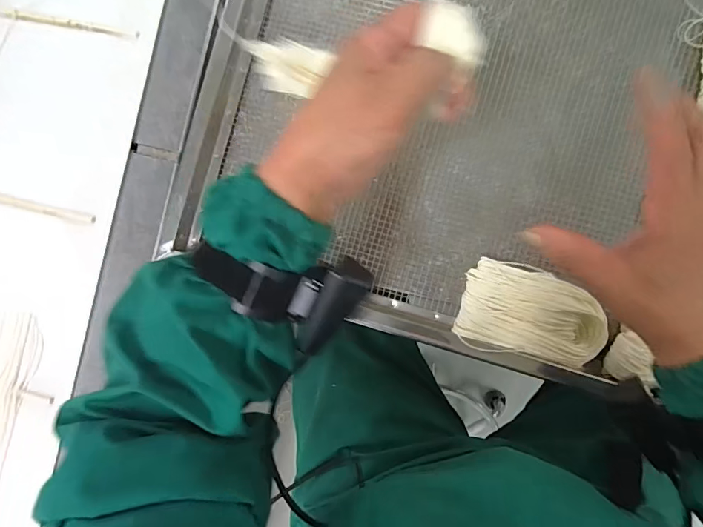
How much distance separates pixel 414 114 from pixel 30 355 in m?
0.50

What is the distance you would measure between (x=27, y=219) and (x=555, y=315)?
1.864 ft

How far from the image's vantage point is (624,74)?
436 mm

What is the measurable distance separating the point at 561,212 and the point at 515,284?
9.1cm

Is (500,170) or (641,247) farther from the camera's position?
(500,170)

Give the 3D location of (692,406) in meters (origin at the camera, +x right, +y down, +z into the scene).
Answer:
(0.216, 0.091, 0.269)

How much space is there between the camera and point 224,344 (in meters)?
0.27

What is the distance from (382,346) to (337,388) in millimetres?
69

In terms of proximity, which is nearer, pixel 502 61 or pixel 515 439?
pixel 502 61

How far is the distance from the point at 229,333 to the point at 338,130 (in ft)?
0.45

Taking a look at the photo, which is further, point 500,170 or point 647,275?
point 500,170

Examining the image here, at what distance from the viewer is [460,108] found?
0.891 ft

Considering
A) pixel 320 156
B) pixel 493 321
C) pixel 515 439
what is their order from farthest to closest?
pixel 515 439 > pixel 493 321 > pixel 320 156

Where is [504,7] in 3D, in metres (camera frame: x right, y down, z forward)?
(0.158, -0.261, 0.461)

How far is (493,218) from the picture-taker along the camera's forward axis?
1.480 feet

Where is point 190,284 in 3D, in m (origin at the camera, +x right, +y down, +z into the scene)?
(-0.095, 0.013, 0.263)

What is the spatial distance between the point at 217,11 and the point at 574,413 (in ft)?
1.88

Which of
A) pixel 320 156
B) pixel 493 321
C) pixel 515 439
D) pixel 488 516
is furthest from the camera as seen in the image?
pixel 515 439

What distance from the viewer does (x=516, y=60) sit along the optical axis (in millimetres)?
455

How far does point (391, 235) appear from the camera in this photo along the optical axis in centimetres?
46.7

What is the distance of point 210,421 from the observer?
10.40 inches

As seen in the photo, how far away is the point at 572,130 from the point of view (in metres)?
0.45

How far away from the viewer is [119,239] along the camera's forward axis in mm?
491
